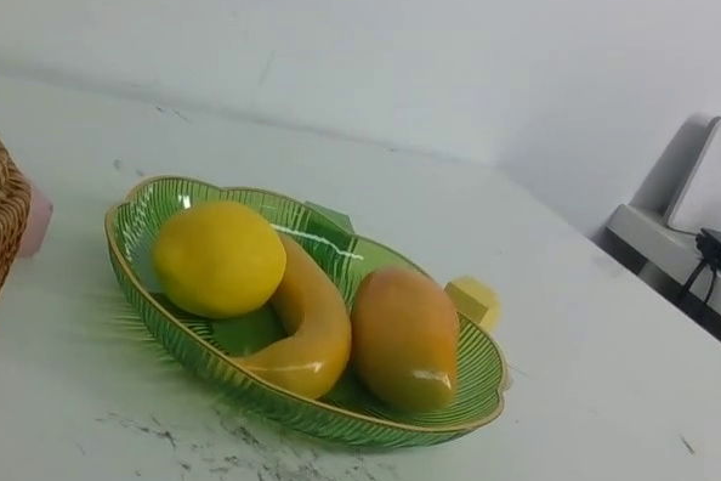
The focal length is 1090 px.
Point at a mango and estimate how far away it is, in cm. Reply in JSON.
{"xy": [404, 318], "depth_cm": 58.6}
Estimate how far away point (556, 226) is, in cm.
103.9
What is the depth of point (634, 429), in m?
0.72
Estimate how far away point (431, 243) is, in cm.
85.4
